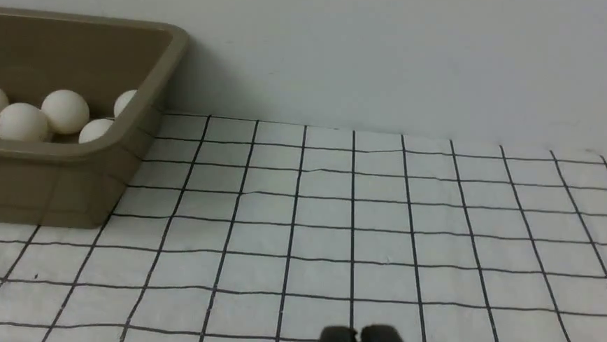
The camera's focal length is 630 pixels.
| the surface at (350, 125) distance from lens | 63.5 cm. |
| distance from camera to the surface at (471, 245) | 49.0 cm. |
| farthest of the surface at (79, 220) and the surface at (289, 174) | The surface at (289, 174). |
